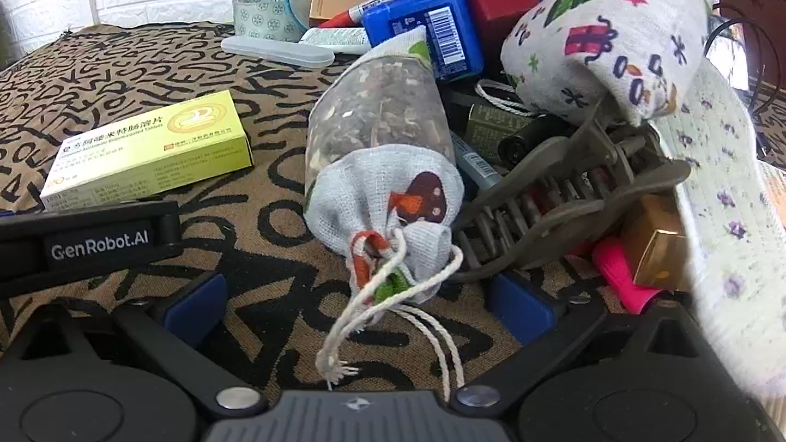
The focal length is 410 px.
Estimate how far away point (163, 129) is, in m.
0.208
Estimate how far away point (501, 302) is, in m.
0.122
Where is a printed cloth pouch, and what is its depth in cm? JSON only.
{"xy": [382, 178], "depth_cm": 13.0}
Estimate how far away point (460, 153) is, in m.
0.195
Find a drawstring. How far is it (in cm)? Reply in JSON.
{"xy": [333, 370], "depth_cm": 11.7}
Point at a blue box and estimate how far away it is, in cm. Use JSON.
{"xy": [440, 8], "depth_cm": 20.3}
